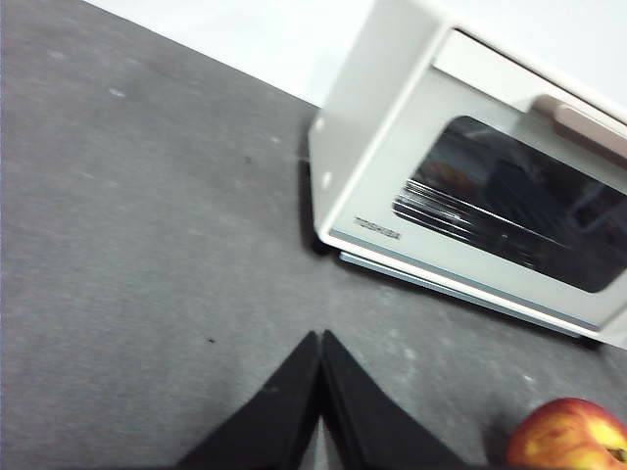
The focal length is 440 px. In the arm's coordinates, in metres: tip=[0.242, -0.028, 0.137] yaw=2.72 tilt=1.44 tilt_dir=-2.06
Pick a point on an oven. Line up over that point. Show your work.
Oven: at (470, 186)
Spot straight below the gripper: below the picture
Offset right in the picture ≈ 0.119 m
Offset up in the picture ≈ 0.213 m
Picture right, in the arm's axes = (cos(yaw), sin(yaw)) = (cos(2.72), sin(2.72)) = (-0.912, 0.409)
Picture up, in the arm's axes = (-sin(yaw), cos(yaw)) = (-0.409, -0.912)
Move = offset right * picture right + offset up * picture up = 0.119 * (-0.912, 0.409) + 0.213 * (-0.409, -0.912) = (-0.196, -0.146) m
Target = tip + move = (0.242, -0.028) + (-0.196, -0.146) = (0.046, -0.174) m
Distance to move = sqrt((-0.196)^2 + (-0.146)^2) = 0.244 m
Lined up to begin with (within 0.02 m)? 0.244 >= 0.02, so no
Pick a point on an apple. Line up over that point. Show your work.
Apple: at (569, 443)
Spot straight below the gripper: below the picture
Offset right in the picture ≈ 0.180 m
Offset up in the picture ≈ 0.066 m
Picture right, in the arm's axes = (cos(yaw), sin(yaw)) = (cos(2.72), sin(2.72)) = (-0.912, 0.409)
Picture up, in the arm's axes = (-sin(yaw), cos(yaw)) = (-0.409, -0.912)
Move = offset right * picture right + offset up * picture up = 0.180 * (-0.912, 0.409) + 0.066 * (-0.409, -0.912) = (-0.191, 0.013) m
Target = tip + move = (0.242, -0.028) + (-0.191, 0.013) = (0.051, -0.015) m
Distance to move = sqrt((-0.191)^2 + 0.013^2) = 0.191 m
Lined up to begin with (within 0.02 m)? 0.191 >= 0.02, so no
